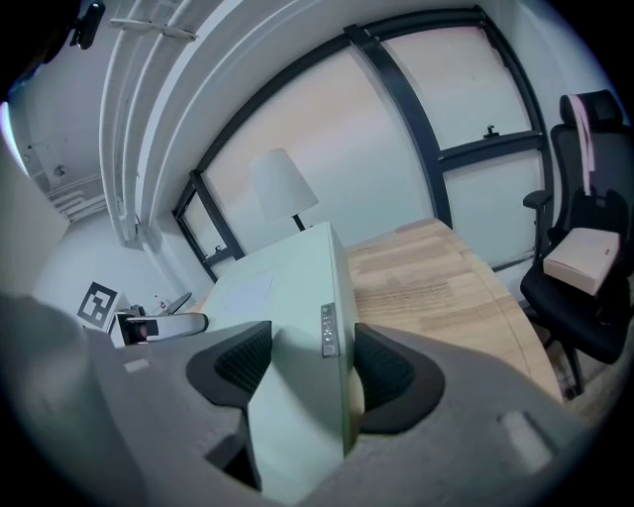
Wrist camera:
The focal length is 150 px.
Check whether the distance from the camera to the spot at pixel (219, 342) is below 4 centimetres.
no
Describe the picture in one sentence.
A gripper's two dark fingers hold a pale green, box-like object by a wooden table, with a white lamp, dark-framed windows and a black office chair nearby.
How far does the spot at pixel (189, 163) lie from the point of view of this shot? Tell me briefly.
Measured from the camera, the spot at pixel (189, 163) is 96 centimetres away.
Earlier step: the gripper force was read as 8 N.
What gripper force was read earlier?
8 N
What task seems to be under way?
Gripping and moving a pale green box-like object
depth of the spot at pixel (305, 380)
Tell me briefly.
From the lens, the spot at pixel (305, 380) is about 7 centimetres away.
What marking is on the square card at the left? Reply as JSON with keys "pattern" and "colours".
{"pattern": "blocky square marker", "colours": ["black", "white"]}
